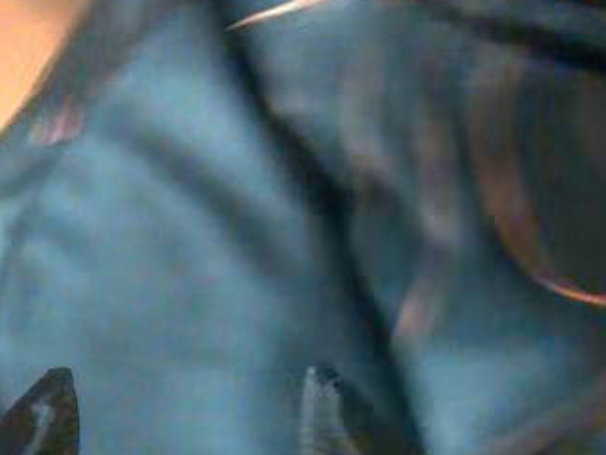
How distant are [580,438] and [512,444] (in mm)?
15

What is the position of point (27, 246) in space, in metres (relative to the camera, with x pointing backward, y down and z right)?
(-0.214, 0.007, -0.102)

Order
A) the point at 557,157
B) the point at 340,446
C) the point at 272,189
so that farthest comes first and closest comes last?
the point at 272,189, the point at 557,157, the point at 340,446

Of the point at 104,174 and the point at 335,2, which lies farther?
the point at 104,174

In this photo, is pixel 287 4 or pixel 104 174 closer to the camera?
pixel 287 4

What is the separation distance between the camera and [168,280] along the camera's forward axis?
0.195 m

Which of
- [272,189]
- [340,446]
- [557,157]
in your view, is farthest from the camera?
[272,189]

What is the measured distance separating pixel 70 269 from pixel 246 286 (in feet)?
0.226

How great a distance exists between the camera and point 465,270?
167 mm

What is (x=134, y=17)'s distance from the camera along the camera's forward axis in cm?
19.6

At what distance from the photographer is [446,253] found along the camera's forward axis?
0.555 ft

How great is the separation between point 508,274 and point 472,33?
0.061m

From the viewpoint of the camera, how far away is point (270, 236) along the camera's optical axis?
18.4 centimetres

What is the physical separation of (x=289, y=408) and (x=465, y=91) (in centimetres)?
10.0

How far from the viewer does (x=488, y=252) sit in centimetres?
16.6

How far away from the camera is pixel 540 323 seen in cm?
16.1

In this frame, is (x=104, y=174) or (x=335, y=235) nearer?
(x=335, y=235)

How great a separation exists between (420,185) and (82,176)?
0.112 metres

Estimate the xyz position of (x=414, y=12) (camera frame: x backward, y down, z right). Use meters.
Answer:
(-0.166, -0.057, 0.029)

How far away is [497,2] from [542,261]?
0.065 m

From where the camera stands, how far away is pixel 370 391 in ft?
0.578

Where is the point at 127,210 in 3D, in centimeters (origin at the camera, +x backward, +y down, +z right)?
(-20.0, -0.6, -5.9)

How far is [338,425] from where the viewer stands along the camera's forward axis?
0.077 m
